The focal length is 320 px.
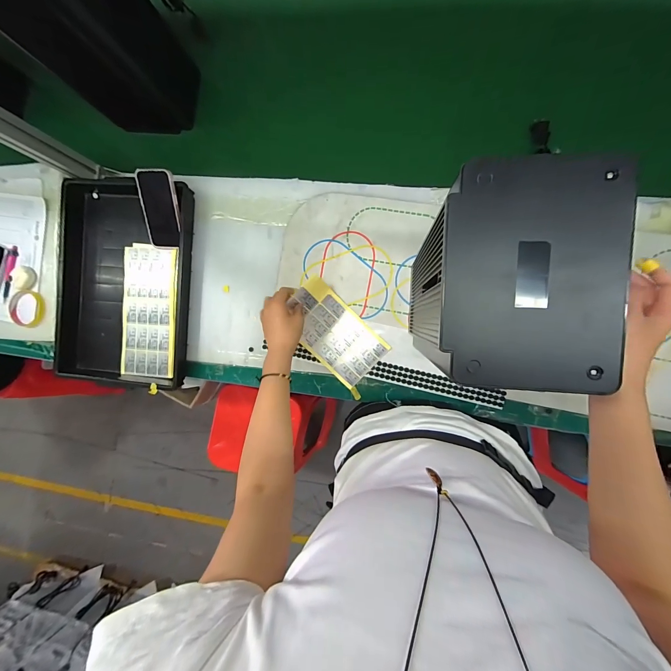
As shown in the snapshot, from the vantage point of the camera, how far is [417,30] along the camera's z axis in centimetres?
76.0

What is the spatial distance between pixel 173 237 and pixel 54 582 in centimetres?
175.4

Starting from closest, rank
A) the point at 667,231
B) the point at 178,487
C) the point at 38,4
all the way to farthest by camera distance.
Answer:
the point at 38,4 < the point at 667,231 < the point at 178,487

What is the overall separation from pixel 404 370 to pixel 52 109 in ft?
3.46

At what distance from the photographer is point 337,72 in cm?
81.0

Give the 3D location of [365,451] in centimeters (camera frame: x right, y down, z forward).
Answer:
(4.2, 15.9, 43.2)

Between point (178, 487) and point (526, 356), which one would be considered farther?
point (178, 487)

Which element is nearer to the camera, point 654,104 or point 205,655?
point 205,655

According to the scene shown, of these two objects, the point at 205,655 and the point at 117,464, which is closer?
the point at 205,655

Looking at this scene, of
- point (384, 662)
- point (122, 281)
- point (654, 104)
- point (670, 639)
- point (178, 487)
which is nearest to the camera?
point (384, 662)

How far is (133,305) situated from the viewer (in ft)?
2.26

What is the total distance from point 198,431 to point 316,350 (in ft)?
3.93

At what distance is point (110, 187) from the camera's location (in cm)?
70.5

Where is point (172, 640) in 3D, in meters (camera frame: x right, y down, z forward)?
(-0.097, 0.182, 0.189)

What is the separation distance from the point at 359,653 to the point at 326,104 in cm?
104.8

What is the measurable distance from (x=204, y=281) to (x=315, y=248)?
0.25m

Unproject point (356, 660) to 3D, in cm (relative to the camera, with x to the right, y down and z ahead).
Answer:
(1.1, 17.4, 16.9)

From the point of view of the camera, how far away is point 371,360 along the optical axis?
24.87 inches

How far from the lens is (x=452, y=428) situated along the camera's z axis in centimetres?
44.1

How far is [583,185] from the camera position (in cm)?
25.2

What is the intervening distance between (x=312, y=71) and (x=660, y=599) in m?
1.09

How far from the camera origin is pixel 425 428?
438 millimetres

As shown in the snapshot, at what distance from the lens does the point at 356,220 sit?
2.051 ft
